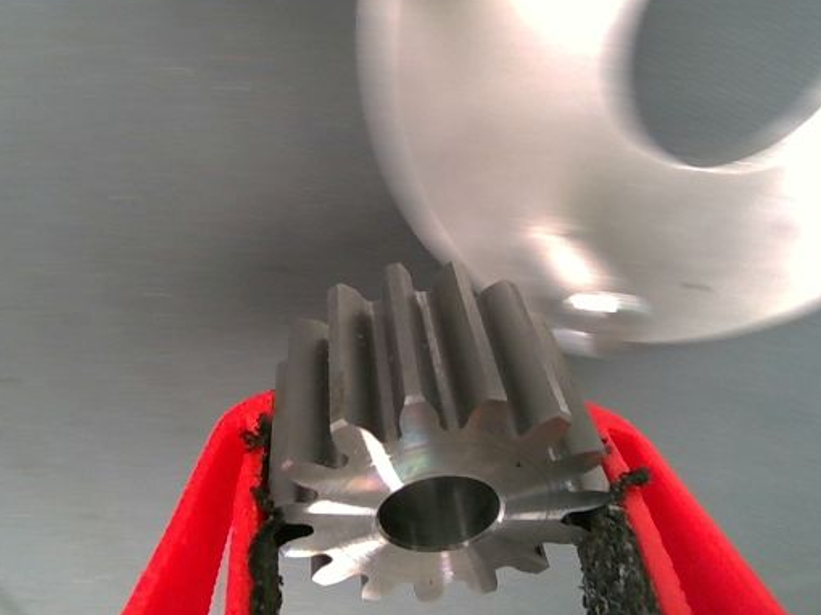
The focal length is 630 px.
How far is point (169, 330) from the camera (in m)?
0.143
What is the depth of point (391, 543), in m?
0.080
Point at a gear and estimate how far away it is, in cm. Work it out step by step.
Position in the image: (437, 453)
Opposite edges: (274, 433), (594, 433)
Size in pixels = 594 - 274 = 320 px
Actual size ≈ 3.8 cm
Depth = focal length * actual size / size in pixels = 630 * 3.8 / 320 = 7.5 cm
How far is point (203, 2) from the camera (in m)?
0.109
